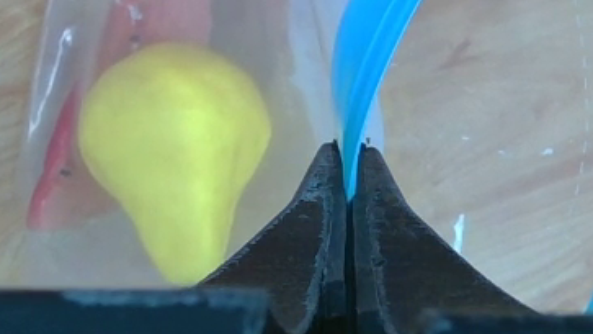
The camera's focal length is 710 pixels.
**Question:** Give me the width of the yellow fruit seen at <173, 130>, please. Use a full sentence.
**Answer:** The breadth of the yellow fruit seen at <173, 130> is about 6.8 centimeters.

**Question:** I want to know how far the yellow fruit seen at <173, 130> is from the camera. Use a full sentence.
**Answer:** The camera's distance to the yellow fruit seen at <173, 130> comes out to 25.5 centimeters.

